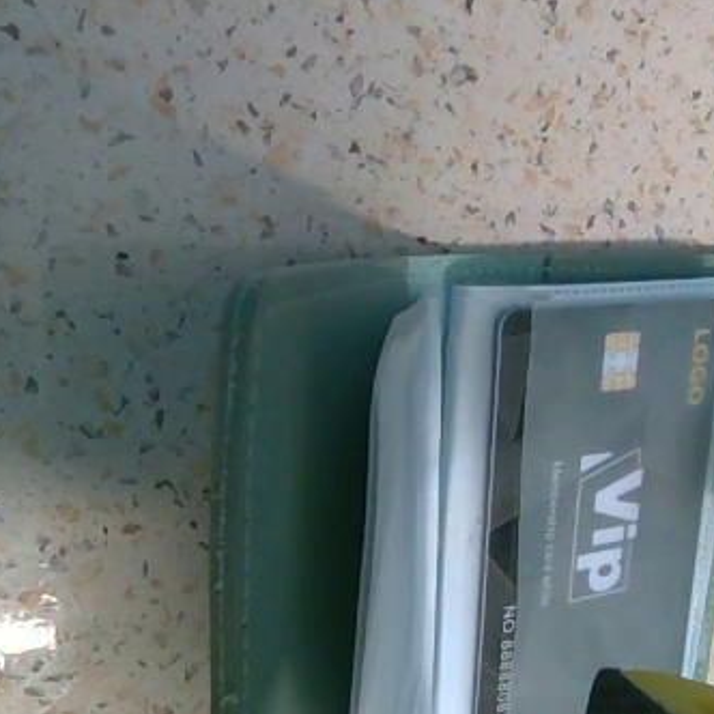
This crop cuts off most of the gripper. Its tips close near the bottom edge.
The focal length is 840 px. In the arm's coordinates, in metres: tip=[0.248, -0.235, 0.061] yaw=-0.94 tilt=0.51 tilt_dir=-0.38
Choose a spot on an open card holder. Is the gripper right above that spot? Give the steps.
Open card holder: at (293, 532)
Spot straight below the gripper: (143, 553)
Error right in the picture ≈ 0.020 m
Error up in the picture ≈ 0.007 m
Picture right, in the arm's axes = (cos(yaw), sin(yaw)) = (cos(-0.94), sin(-0.94)) = (0.590, -0.808)
Picture up, in the arm's axes = (-sin(yaw), cos(yaw)) = (0.808, 0.590)
Move = error right · picture right + error up · picture up = 0.020 · (0.590, -0.808) + 0.007 · (0.808, 0.590) = (0.017, -0.012) m
New position = tip + move = (0.248, -0.235) + (0.017, -0.012) = (0.265, -0.247) m
Length of the move = √(0.017² + (-0.012)²) = 0.021 m
Lined up (within 0.02 m)? 0.021 ≥ 0.02, so no
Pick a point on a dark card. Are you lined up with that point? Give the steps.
Dark card: at (607, 512)
Spot straight below the gripper: (143, 553)
Error right in the picture ≈ 0.089 m
Error up in the picture ≈ -0.002 m
Picture right, in the arm's axes = (cos(yaw), sin(yaw)) = (cos(-0.94), sin(-0.94)) = (0.590, -0.808)
Picture up, in the arm's axes = (-sin(yaw), cos(yaw)) = (0.808, 0.590)
Move = error right · picture right + error up · picture up = 0.089 · (0.590, -0.808) + (-0.002) · (0.808, 0.590) = (0.051, -0.073) m
New position = tip + move = (0.248, -0.235) + (0.051, -0.073) = (0.299, -0.308) m
Length of the move = √(0.051² + (-0.073)²) = 0.089 m
Lined up (within 0.02 m)? 0.089 ≥ 0.02, so no
